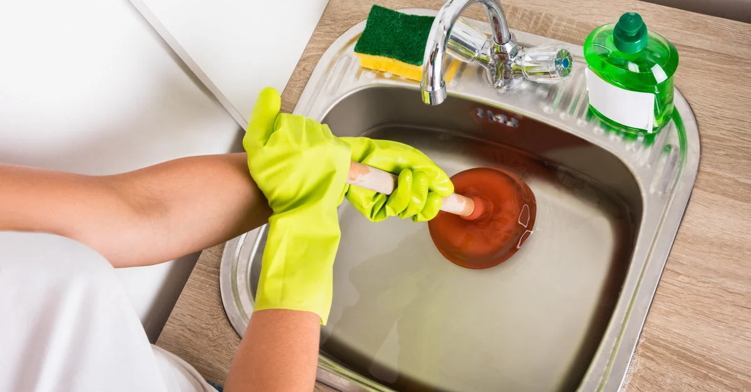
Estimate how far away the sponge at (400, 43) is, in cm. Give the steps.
Edges: (355, 43), (457, 64)
Real size ≈ 17.2 cm
Apparent size = sqrt((457 - 355)^2 + (64 - 43)^2) = 104 px
Focal length ≈ 460 px
Distance = focal length * real size / apparent size = 460 * 17.2 / 104 = 76.1 cm
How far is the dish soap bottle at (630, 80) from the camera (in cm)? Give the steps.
Edges: (635, 12), (635, 131)
Real size ≈ 16.3 cm
Apparent size = 131 - 12 = 119 px
Distance = focal length * real size / apparent size = 460 * 16.3 / 119 = 63.0 cm
